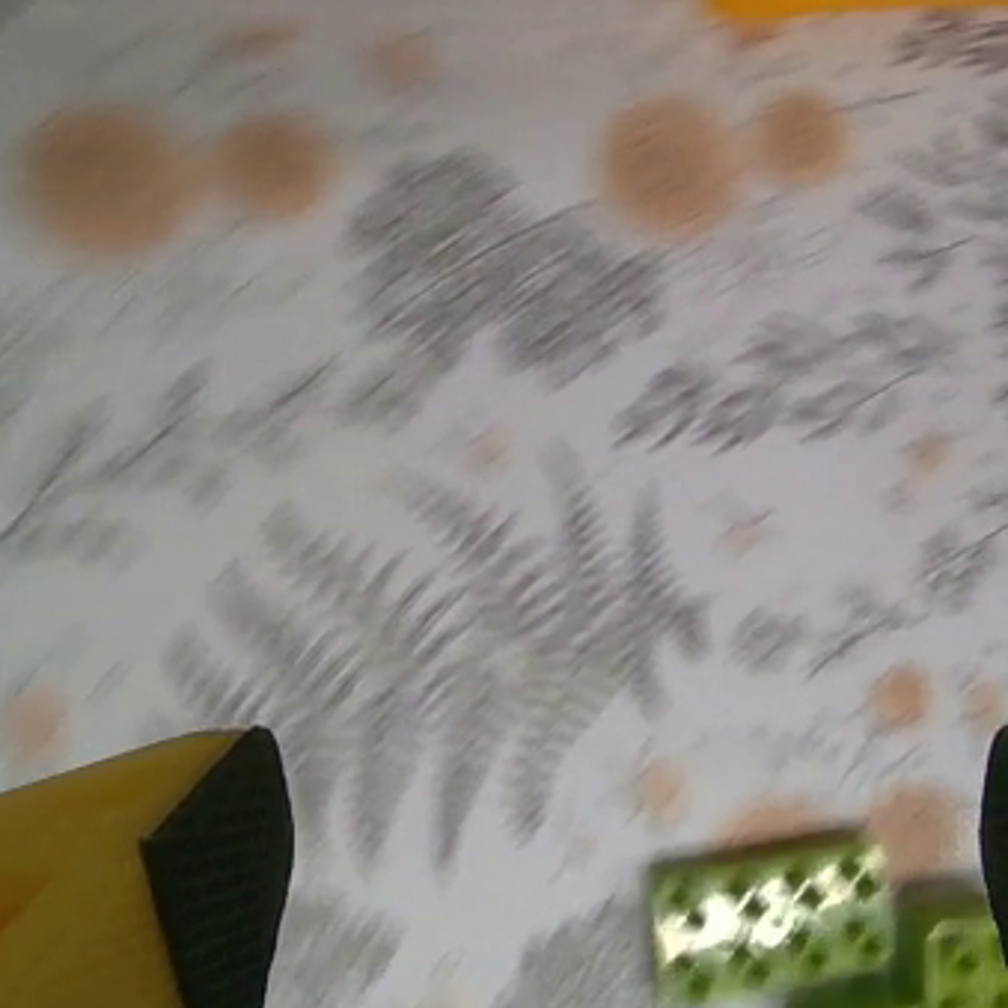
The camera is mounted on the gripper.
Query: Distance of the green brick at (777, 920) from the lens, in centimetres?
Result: 29.9 cm
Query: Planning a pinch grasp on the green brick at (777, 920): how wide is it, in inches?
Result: 1.4 in
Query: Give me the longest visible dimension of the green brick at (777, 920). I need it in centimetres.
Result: 6.6 cm
